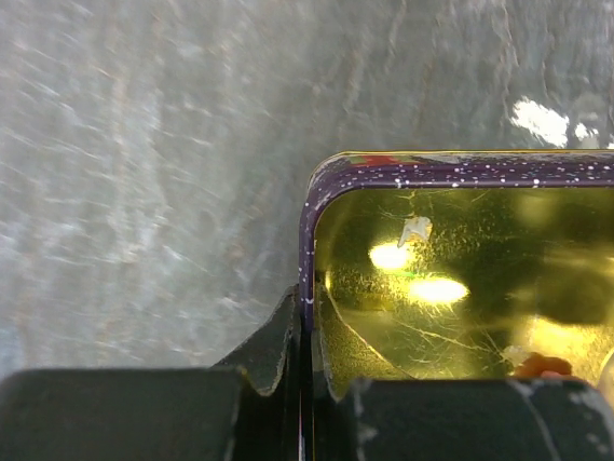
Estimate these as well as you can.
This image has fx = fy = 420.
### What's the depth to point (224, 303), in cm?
22.9 centimeters

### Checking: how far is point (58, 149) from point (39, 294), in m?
0.091 meters

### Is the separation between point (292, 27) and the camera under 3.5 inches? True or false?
false

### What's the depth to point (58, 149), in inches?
9.5 inches

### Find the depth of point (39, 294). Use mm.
261 millimeters

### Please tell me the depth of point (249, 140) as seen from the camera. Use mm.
212 millimeters

